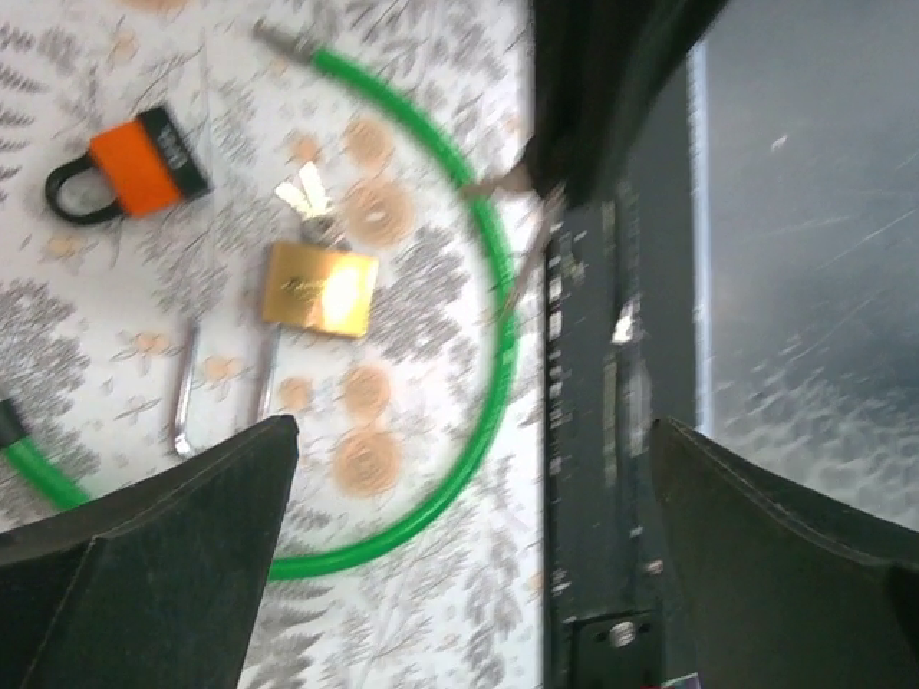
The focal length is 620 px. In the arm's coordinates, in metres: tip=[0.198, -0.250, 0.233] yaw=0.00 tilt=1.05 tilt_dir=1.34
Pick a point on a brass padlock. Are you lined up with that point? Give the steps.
Brass padlock: at (320, 279)
Going straight down, the gripper lands at: (335, 429)
Error right in the picture ≈ -0.014 m
Error up in the picture ≈ 0.082 m
Picture right, in the arm's axes = (cos(yaw), sin(yaw)) = (cos(0.00), sin(0.00)) = (1.000, 0.000)
Picture up, in the arm's axes = (-sin(yaw), cos(yaw)) = (0.000, 1.000)
Move = error right · picture right + error up · picture up = -0.014 · (1.000, 0.000) + 0.082 · (0.000, 1.000) = (-0.014, 0.082) m
New position = tip + move = (0.198, -0.250) + (-0.014, 0.082) = (0.184, -0.168) m
Distance to move = √((-0.014)² + 0.082²) = 0.083 m
Lined up (within 0.02 m)? 0.083 ≥ 0.02, so no
